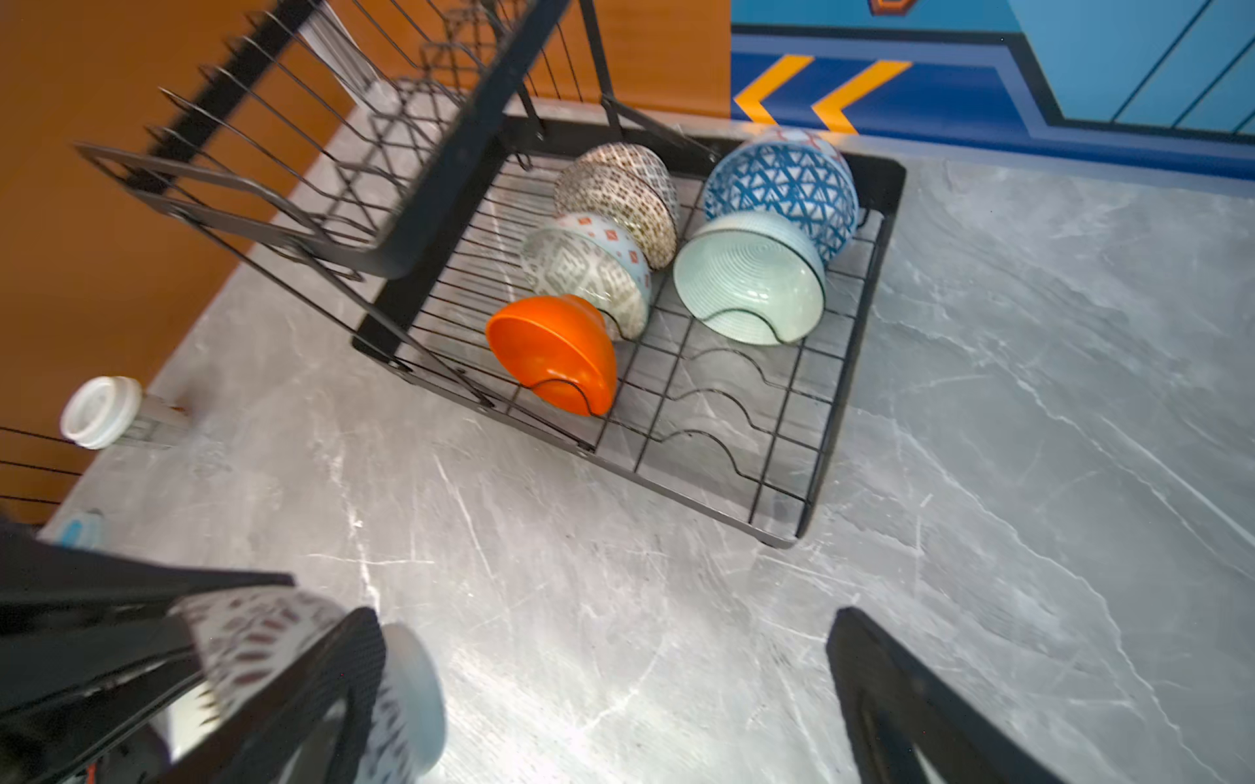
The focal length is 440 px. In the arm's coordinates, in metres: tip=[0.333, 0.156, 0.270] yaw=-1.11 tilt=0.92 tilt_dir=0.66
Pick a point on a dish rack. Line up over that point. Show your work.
Dish rack: pixel (886, 178)
Spot straight below the gripper: (696, 605)
Offset right in the image ≈ 0.174 m
Offset up in the image ≈ 0.281 m
Image right, in the arm's axes = (cos(yaw), sin(yaw)) = (cos(-1.11), sin(-1.11)) = (0.445, -0.896)
Image up, in the arm's axes = (-sin(yaw), cos(yaw)) = (0.896, 0.445)
Move = offset right · image right + offset up · image up = 0.174 · (0.445, -0.896) + 0.281 · (0.896, 0.445) = (0.329, -0.031) m
Target = tip + move = (0.333, 0.156) + (0.329, -0.031) = (0.662, 0.125) m
Distance to move = √(0.329² + (-0.031)²) = 0.330 m
Lined up already (within 0.02 m)? 0.330 ≥ 0.02, so no
